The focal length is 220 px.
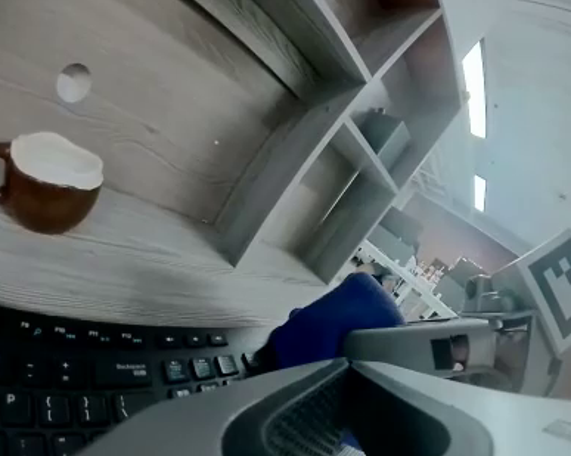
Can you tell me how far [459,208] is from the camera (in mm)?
4101

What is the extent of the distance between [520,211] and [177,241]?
4686 millimetres

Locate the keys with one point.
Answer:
[8, 396]

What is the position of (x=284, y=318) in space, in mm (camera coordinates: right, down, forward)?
(-6, 126, 302)

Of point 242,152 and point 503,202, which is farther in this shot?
point 503,202

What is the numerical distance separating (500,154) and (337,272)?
11.058 ft

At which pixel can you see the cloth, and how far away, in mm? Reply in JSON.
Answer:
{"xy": [326, 318], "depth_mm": 158}

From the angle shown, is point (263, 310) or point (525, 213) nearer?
point (263, 310)

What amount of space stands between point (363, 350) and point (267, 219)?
0.23 m

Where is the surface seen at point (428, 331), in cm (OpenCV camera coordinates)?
(8.4, 6.2, 10.6)

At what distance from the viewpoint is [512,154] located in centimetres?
190.1

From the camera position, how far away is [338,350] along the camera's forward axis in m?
0.14

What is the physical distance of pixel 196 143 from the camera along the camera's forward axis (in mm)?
359

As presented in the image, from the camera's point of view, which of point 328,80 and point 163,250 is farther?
point 328,80

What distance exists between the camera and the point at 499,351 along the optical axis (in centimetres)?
8.4

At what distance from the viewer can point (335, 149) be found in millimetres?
491

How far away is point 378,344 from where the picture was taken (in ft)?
0.41

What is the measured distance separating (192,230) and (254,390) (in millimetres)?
333

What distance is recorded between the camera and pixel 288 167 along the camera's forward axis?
0.33 m
